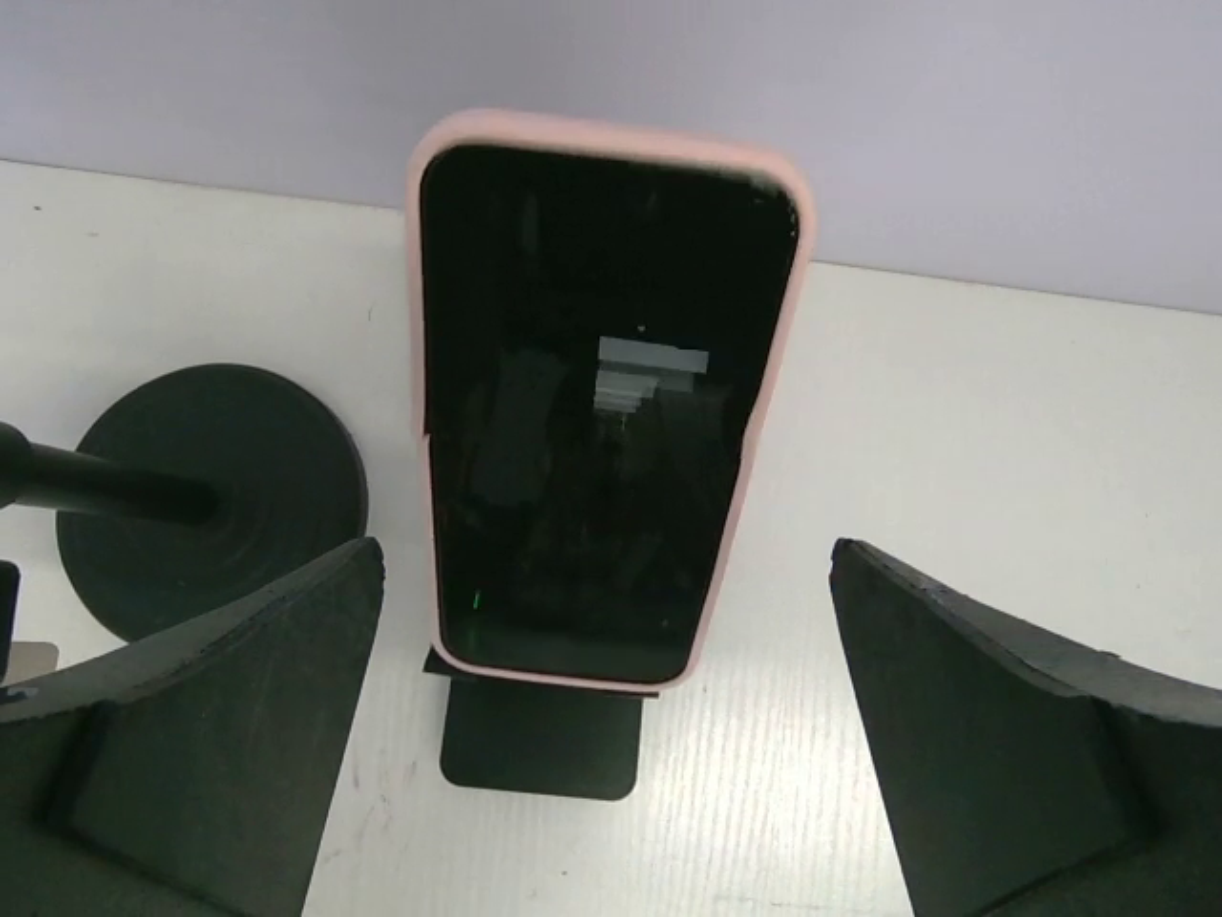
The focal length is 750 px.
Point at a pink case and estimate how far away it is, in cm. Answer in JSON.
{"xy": [503, 128], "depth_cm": 12.7}
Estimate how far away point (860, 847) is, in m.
0.279
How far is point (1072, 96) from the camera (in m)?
0.214
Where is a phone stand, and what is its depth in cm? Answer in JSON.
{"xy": [520, 736], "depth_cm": 27.7}
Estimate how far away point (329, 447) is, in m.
0.287
